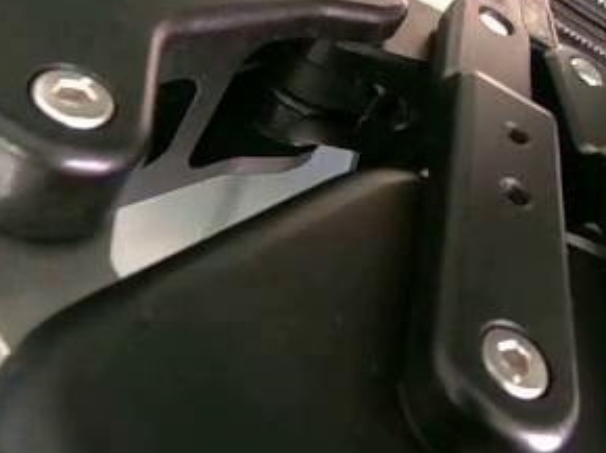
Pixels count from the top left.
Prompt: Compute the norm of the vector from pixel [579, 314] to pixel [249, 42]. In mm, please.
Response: 50mm.

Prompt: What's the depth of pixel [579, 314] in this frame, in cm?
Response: 8.9cm.

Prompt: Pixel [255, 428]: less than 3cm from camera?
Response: No.

